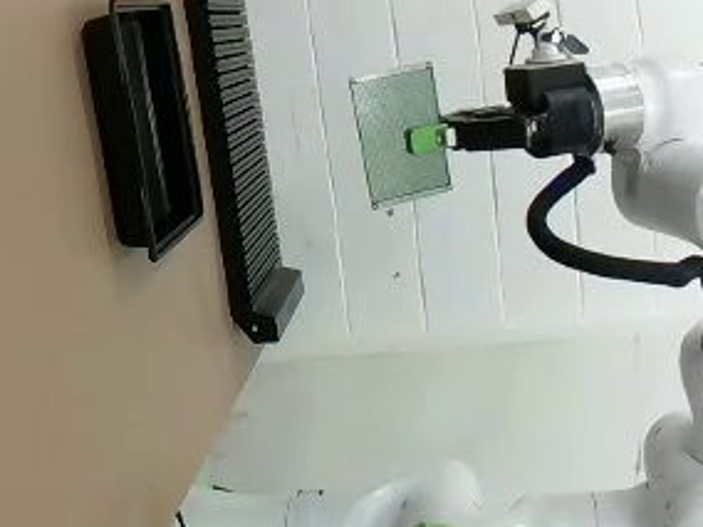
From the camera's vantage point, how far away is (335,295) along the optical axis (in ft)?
7.212

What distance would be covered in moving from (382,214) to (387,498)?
1.106 m

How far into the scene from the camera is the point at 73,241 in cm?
55.4

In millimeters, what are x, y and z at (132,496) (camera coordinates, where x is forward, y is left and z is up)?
(624, 156, -170)

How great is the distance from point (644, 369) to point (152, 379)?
1.666 meters

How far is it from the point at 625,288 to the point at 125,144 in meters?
1.744

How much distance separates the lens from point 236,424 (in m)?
2.238

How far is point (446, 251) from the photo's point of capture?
214.7cm

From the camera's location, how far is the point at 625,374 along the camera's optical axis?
2.100 meters

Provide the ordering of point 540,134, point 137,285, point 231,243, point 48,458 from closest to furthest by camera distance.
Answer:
point 48,458 < point 137,285 < point 540,134 < point 231,243

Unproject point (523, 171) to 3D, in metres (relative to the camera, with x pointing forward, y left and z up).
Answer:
(2.087, -0.409, 0.214)

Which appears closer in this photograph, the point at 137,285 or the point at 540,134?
the point at 137,285

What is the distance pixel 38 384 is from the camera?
49.3cm

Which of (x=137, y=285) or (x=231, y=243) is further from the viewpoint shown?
(x=231, y=243)

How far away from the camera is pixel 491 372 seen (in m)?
2.132

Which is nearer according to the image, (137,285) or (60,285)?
(60,285)

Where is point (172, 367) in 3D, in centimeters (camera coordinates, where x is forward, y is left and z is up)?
(72.8, 14.7, -8.6)

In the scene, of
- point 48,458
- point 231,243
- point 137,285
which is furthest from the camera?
point 231,243

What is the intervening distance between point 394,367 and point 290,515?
3.523 ft

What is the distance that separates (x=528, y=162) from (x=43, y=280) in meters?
1.702

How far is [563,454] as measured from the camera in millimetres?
2156

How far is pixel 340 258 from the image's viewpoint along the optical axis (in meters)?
2.175

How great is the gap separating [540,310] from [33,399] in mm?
1799
